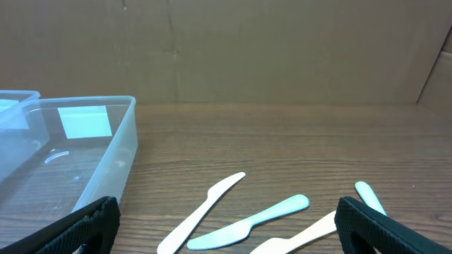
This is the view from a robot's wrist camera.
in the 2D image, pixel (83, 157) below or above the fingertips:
above
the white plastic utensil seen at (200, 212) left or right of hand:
left
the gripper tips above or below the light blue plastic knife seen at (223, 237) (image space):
above
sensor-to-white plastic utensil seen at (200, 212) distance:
308 mm
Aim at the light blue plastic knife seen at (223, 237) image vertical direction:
down
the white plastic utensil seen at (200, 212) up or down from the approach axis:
down
